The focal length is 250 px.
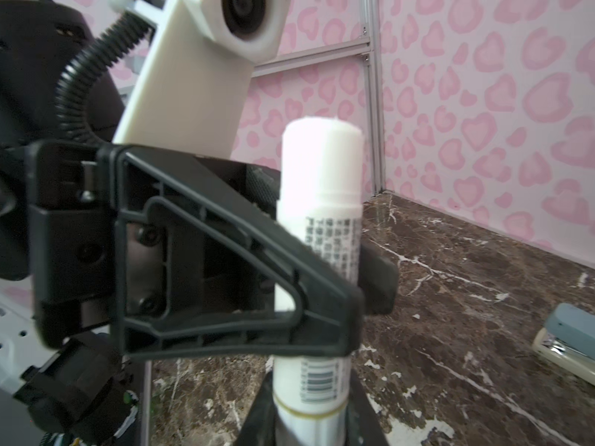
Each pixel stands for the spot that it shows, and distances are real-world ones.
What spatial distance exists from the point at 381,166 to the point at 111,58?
79.8 cm

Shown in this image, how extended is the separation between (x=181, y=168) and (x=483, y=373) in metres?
0.413

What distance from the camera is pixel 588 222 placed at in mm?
413

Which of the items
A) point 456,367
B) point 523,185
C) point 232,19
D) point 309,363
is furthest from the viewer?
point 523,185

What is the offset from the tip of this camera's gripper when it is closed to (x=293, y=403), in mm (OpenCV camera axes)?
(-4, -3, -24)

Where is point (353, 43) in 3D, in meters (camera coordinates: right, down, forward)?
(0.145, -0.435, 0.641)

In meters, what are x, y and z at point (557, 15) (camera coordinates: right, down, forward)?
(0.402, -0.300, 0.370)

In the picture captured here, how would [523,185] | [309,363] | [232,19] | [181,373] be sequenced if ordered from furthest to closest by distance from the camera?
[523,185] → [181,373] → [232,19] → [309,363]

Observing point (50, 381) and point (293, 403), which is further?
point (50, 381)

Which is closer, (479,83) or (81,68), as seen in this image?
(81,68)

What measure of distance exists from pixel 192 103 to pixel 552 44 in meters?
0.576

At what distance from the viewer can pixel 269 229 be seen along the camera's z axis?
0.065 metres

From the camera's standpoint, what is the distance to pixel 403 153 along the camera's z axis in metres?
0.729

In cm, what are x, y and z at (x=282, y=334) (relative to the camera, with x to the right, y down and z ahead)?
(-0.4, 2.7, 6.5)

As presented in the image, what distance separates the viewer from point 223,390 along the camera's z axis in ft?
1.241

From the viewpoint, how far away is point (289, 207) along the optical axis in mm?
67

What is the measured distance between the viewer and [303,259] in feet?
0.194

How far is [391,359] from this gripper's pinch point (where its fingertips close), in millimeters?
323

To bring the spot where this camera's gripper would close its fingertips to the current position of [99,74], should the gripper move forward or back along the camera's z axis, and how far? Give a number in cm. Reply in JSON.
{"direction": "forward", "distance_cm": 2.1}

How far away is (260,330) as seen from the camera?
7.0 cm

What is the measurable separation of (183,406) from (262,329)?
1.335 feet

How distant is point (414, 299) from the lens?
43.2cm

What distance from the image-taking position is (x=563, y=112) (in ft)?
1.307

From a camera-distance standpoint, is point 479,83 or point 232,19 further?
point 479,83

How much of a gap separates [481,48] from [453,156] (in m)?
0.207

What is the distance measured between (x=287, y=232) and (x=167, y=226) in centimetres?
4.1

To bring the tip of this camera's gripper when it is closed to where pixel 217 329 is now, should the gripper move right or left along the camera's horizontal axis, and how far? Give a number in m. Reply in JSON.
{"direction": "left", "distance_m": 0.026}
